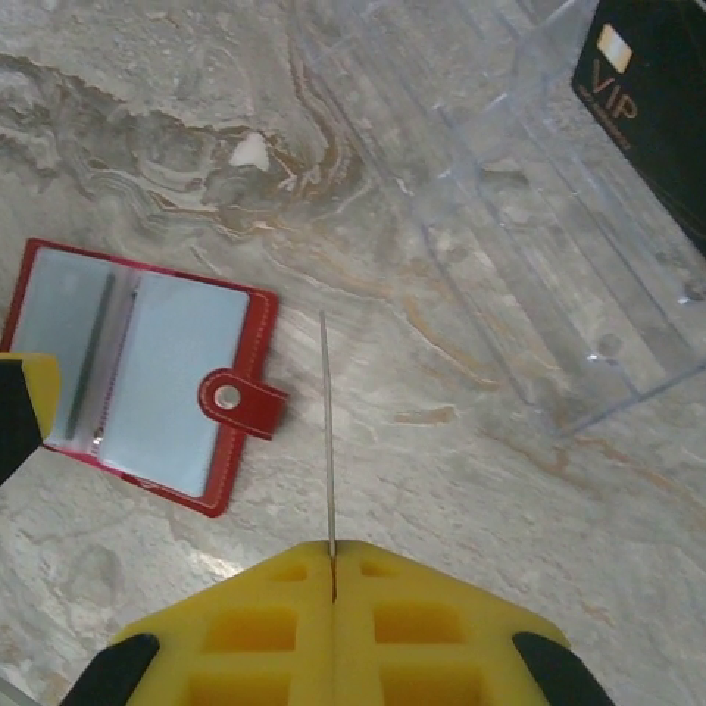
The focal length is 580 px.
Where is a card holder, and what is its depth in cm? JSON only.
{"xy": [161, 349], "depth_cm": 28.0}
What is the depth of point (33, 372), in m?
0.229
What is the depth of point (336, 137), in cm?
25.7
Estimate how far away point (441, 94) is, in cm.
24.1
